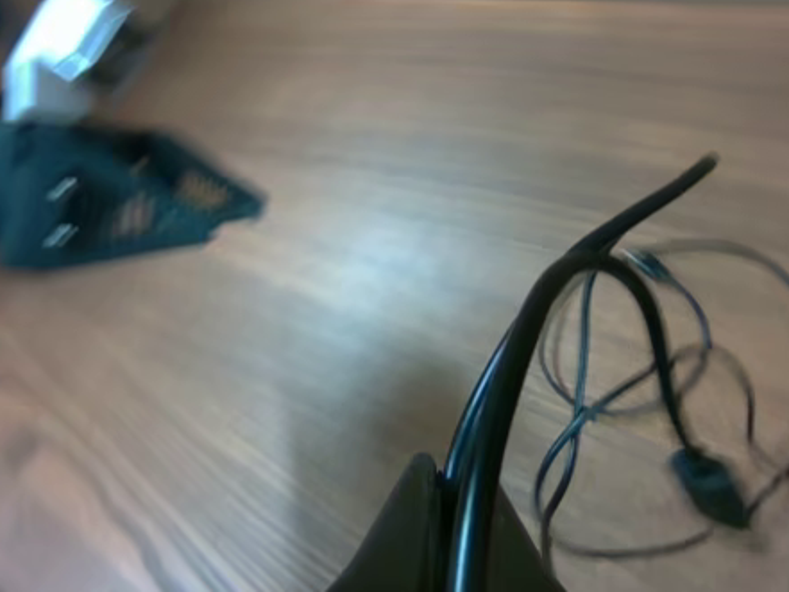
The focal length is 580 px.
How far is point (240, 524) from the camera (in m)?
0.449
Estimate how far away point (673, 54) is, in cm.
51.1
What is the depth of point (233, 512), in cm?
45.7
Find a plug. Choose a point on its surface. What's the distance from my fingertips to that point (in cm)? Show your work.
Where the fingertips would meet: pixel (449, 481), depth ≈ 9.5 cm
Plug: pixel (704, 474), depth ≈ 35.5 cm
Ahead = object depth - fingertip depth = 35.5 - 9.5 = 26.0 cm
Right of the fingertips ≈ 15.6 cm
Down from the fingertips ≈ 9.2 cm
Total distance = √(ahead² + right² + down²) = √(26.0² + 15.6² + 9.2²) = 31.7 cm
